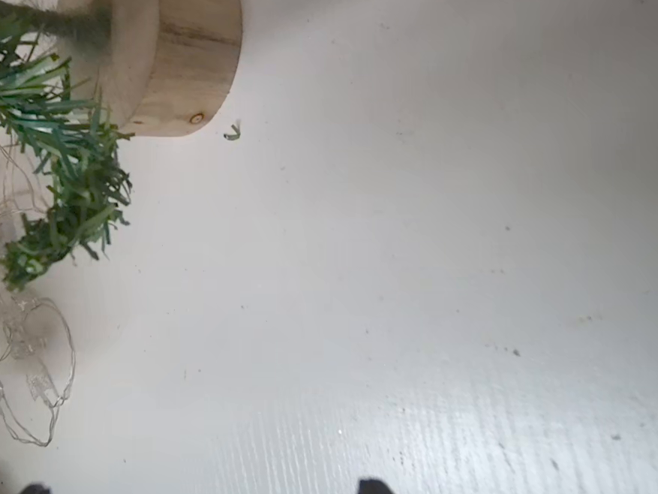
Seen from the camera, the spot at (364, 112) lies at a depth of 209 mm.
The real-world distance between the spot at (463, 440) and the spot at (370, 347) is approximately 44 mm.
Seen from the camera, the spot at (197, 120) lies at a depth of 250 mm.
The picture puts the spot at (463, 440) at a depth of 206 mm.
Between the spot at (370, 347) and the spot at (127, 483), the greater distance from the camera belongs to the spot at (127, 483).
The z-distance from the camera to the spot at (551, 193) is 181 mm.
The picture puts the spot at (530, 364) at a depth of 191 mm.
